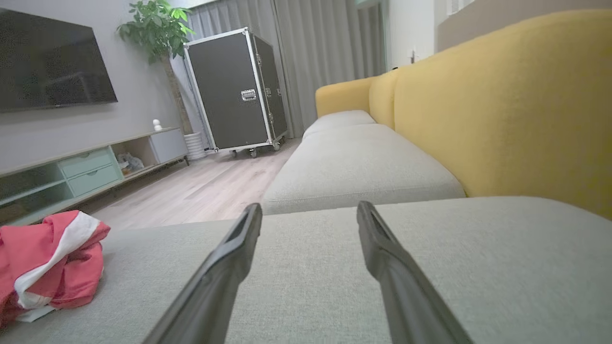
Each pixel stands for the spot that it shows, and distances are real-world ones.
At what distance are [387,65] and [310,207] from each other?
3.151m

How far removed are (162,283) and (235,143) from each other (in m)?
2.563

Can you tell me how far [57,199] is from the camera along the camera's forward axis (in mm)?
1720

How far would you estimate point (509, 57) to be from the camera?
452 mm

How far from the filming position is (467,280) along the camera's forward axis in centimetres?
24.3

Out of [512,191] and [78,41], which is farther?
[78,41]

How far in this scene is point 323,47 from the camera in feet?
10.490

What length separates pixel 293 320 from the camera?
23.0 cm

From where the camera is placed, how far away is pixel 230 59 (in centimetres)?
237.6

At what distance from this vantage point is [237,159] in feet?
9.272

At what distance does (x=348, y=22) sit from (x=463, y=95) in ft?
10.351

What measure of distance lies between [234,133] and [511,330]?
277.8 centimetres

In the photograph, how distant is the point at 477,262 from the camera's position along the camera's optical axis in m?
0.266

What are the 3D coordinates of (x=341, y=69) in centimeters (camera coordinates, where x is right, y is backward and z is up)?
(49.1, -327.1, 169.8)

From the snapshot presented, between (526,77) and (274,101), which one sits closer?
(526,77)

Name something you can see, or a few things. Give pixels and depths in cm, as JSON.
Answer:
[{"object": "black wheeled case", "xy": [237, 90], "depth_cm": 248.7}, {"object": "garment", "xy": [48, 258], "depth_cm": 29.6}]

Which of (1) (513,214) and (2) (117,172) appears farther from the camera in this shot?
(2) (117,172)

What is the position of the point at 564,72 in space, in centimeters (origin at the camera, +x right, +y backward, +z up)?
(47.9, -40.8, 22.1)
